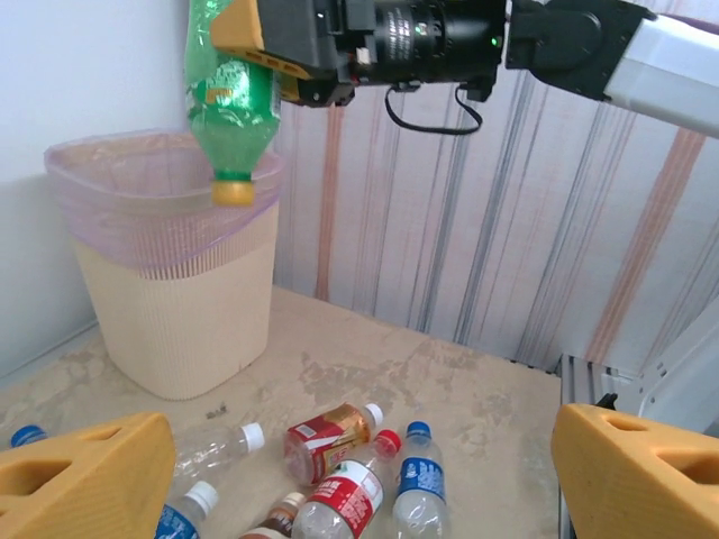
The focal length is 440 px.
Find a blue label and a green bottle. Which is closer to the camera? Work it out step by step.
Blue label: at (420, 474), depth ≈ 46.6 cm
Green bottle: at (233, 94), depth ≈ 28.0 cm
Compare the depths: 28.0 < 46.6
Closer to the camera: green bottle
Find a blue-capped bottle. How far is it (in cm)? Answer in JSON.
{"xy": [420, 515], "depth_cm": 42.6}
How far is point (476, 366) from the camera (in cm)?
71.6
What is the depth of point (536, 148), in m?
0.66
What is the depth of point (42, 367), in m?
0.65
